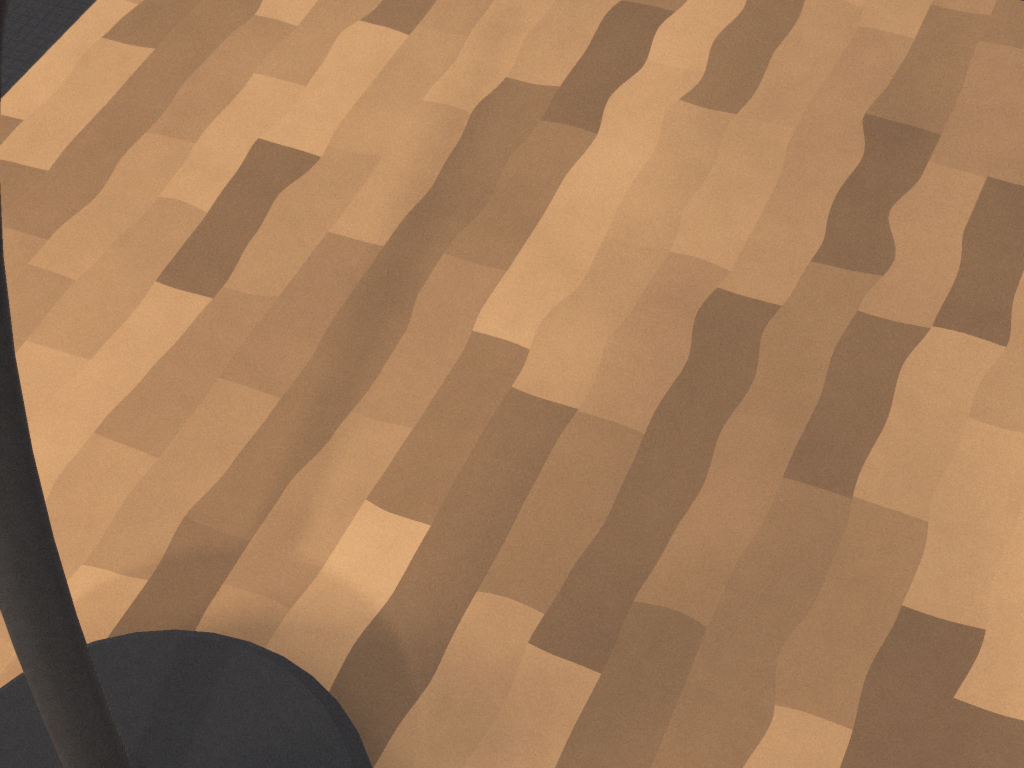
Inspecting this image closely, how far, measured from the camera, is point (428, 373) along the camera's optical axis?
0.588m

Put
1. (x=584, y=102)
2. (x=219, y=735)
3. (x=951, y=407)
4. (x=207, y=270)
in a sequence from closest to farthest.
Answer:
(x=219, y=735) < (x=951, y=407) < (x=207, y=270) < (x=584, y=102)

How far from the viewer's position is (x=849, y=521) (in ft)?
1.758

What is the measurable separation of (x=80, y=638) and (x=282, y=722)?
102 mm

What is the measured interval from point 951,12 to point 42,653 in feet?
1.535

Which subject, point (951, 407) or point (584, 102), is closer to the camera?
point (951, 407)

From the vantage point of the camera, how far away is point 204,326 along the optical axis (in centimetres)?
60.9

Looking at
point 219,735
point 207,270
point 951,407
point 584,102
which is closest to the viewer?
point 219,735

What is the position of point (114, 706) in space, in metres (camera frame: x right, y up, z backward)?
(-0.111, -0.090, -0.488)

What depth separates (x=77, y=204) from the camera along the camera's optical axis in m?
0.656

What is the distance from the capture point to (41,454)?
1.886ft

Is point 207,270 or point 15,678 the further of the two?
point 207,270

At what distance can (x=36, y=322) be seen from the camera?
616 millimetres

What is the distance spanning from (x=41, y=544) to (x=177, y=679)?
0.143 m

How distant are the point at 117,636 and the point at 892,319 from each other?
0.273 m

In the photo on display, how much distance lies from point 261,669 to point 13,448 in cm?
17.6

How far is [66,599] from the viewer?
37.8 centimetres

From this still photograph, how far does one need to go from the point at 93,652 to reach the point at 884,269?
29.4 cm

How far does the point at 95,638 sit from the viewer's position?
0.525 m

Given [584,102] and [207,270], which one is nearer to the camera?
[207,270]

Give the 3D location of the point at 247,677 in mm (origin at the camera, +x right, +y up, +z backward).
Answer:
(-74, -82, -491)

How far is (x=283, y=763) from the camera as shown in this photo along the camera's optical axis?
472 mm

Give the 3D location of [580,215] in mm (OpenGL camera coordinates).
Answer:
(25, 61, -634)
